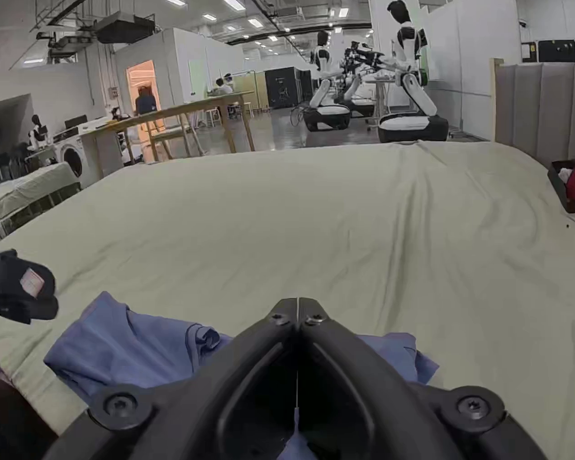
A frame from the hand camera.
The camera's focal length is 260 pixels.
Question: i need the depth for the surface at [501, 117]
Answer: 742 mm, roughly.

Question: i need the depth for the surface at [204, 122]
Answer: 6415 mm, roughly.

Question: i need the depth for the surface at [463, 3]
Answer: 1596 mm, roughly.

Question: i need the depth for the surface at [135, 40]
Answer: 5038 mm, roughly.

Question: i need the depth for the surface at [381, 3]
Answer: 3742 mm, roughly.

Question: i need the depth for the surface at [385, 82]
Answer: 3074 mm, roughly.

